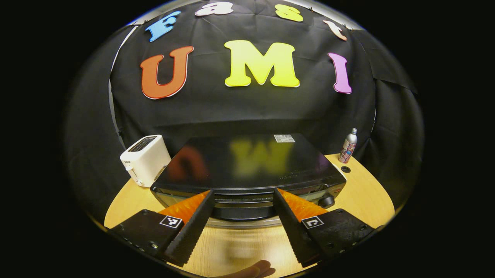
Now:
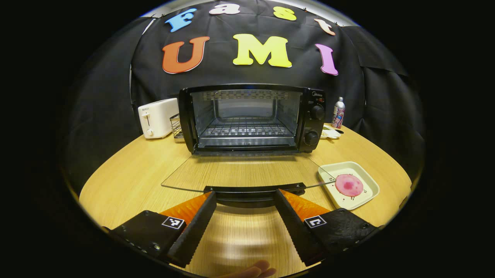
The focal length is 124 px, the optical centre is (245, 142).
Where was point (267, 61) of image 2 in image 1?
[269, 80]
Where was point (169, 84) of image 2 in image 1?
[153, 113]
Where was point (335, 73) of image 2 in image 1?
[349, 91]
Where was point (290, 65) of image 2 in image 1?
[297, 83]
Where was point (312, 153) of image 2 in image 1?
hidden
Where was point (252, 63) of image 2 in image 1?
[250, 83]
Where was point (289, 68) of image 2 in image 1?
[297, 88]
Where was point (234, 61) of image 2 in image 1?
[226, 82]
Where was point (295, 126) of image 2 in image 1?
hidden
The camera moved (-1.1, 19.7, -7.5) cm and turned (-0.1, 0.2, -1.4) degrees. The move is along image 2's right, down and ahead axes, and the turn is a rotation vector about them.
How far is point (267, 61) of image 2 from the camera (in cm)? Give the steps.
Same point in image 1: (269, 80)
Lens distortion: too large to triangulate
Estimated depth ≈ 51.4 cm
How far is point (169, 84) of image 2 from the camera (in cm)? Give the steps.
Same point in image 1: (153, 113)
Lens distortion: too large to triangulate
Estimated depth ≈ 51.9 cm
